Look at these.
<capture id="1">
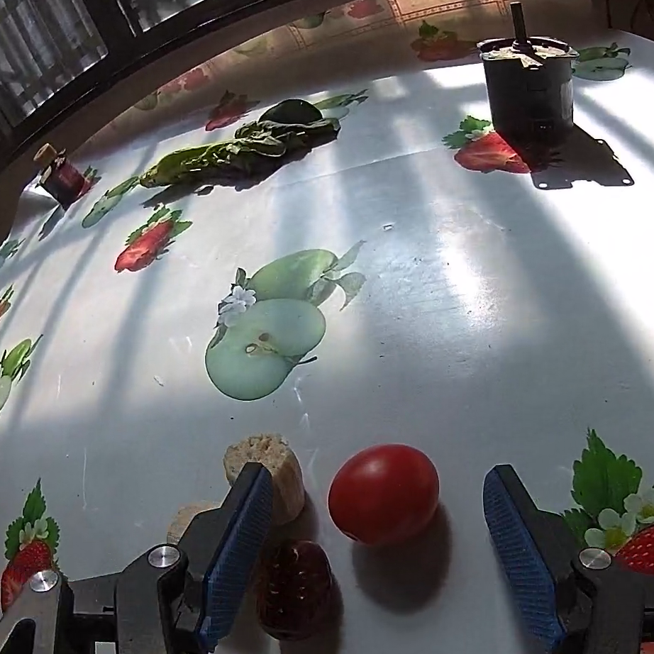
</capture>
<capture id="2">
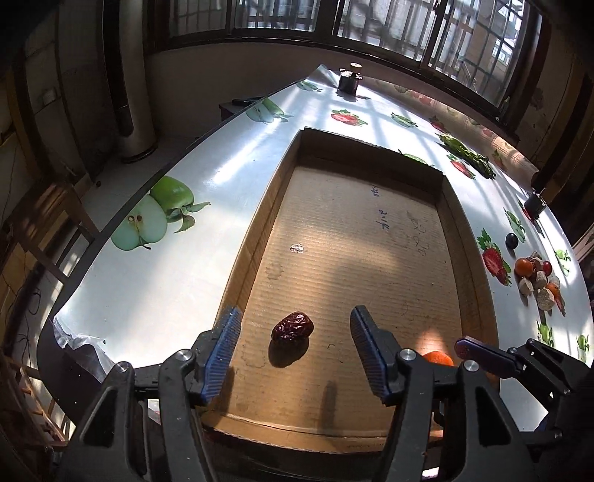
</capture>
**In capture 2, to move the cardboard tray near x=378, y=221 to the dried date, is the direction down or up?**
down

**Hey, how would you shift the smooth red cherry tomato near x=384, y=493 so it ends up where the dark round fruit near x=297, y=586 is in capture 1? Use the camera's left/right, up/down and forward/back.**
left 0.024 metres, down 0.028 metres, back 0.003 metres

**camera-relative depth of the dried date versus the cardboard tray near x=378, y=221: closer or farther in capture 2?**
closer

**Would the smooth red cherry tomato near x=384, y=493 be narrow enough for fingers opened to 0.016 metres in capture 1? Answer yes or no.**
no

